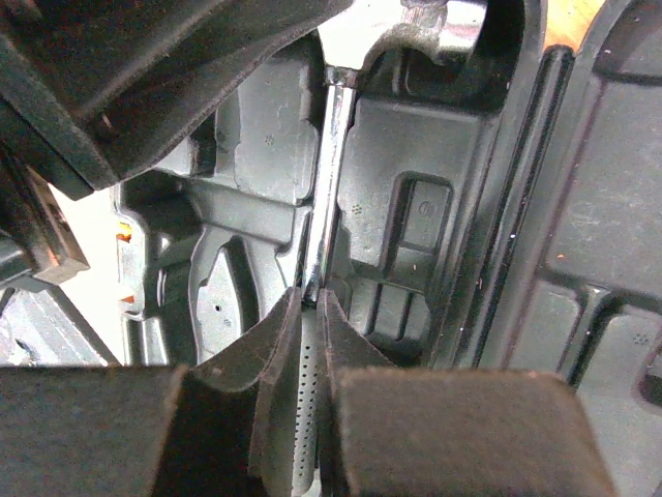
The depth of point (384,176) is 4.9 inches.
As for point (265,357) and point (413,59), the farther away is point (413,59).
The camera is separated from point (390,288) by 6.1 inches.
A straight line from point (314,238) to point (384,176) would be 1.3 inches long.
Between point (314,238) and point (572,83), the one that comes first in depth is point (572,83).
In camera coordinates, point (432,261) has a depth of 5.1 inches.
